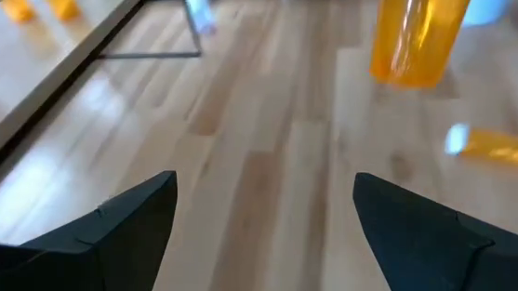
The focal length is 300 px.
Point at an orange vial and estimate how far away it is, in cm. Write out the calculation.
Location: (472, 142)
Edge pixels: (490, 159), (494, 132)
Size in pixels = √((494 - 490)² + (159 - 132)²) = 27 px
Actual size ≈ 2.5 cm
Depth = focal length · actual size / size in pixels = 300 · 2.5 / 27 = 27.8 cm
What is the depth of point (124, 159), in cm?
35.9
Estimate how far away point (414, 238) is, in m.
0.076
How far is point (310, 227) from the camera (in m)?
0.265
